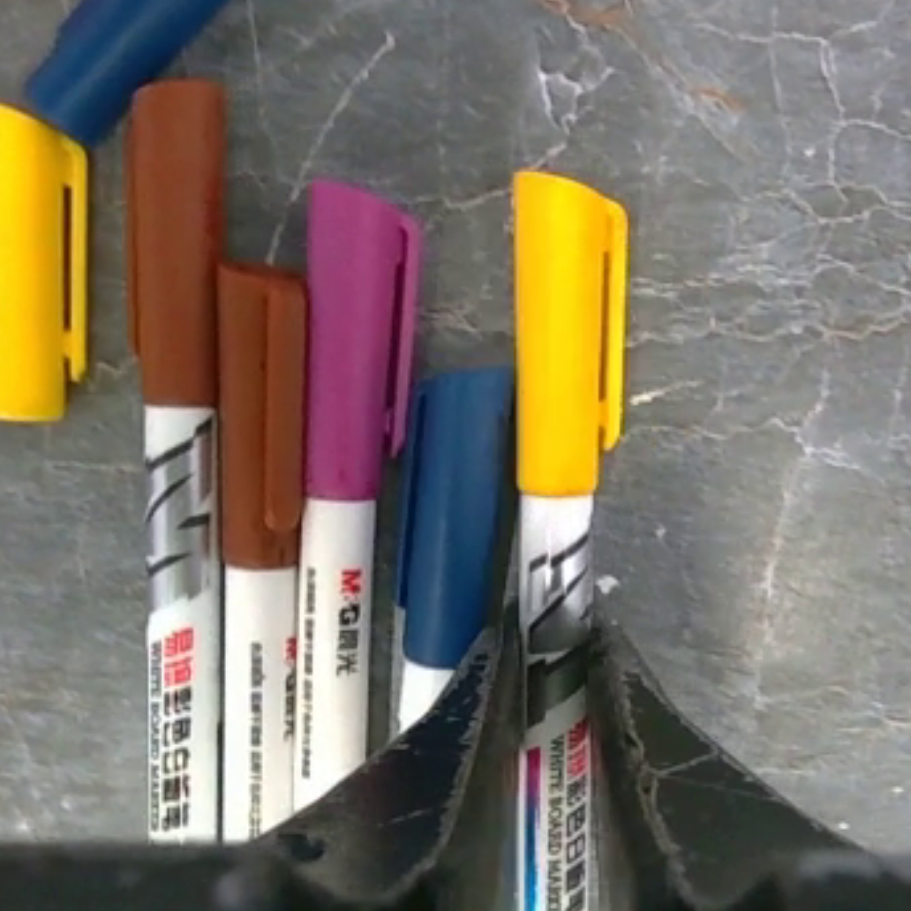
[request] Actual length of the yellow cap near 570,231, please. Report lengths in m. Digits only.
[reply] 0.040
[request] Grasp planning: width of the yellow cap near 570,231, in m? Digits only.
[reply] 0.015
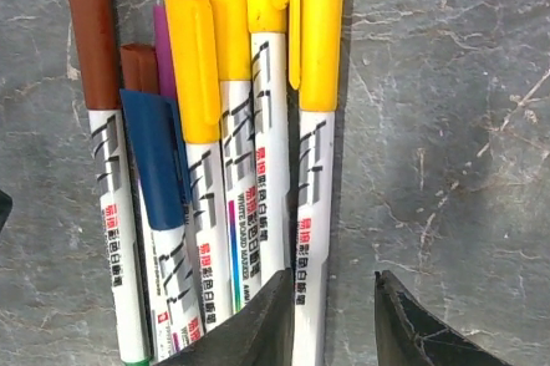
[request] Actual length of the blue cap near 153,117, please. Report lengths in m. Digits only.
[reply] 0.040
[request] Grasp planning: width of the blue cap near 153,117, in m? Digits only.
[reply] 0.013
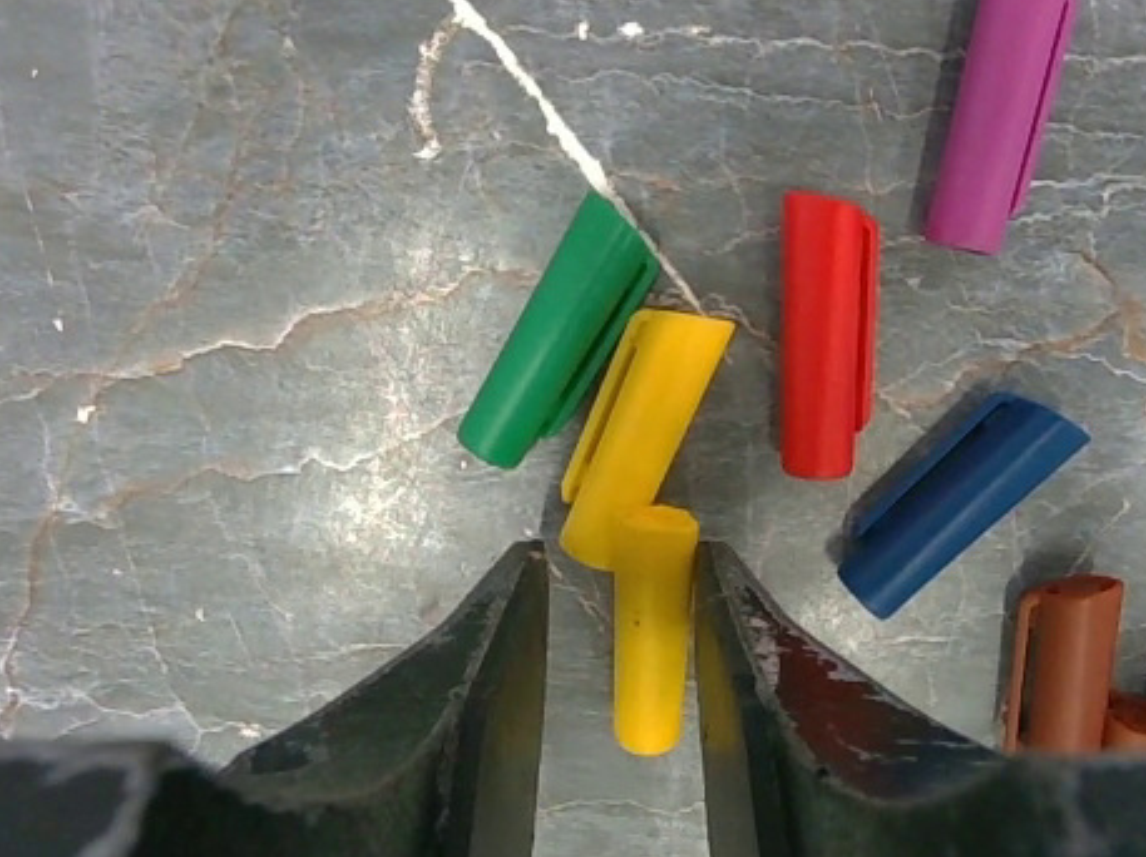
[request] Actual length of the yellow-capped pen near 665,354, please. Report lengths in m. Digits only.
[reply] 0.040
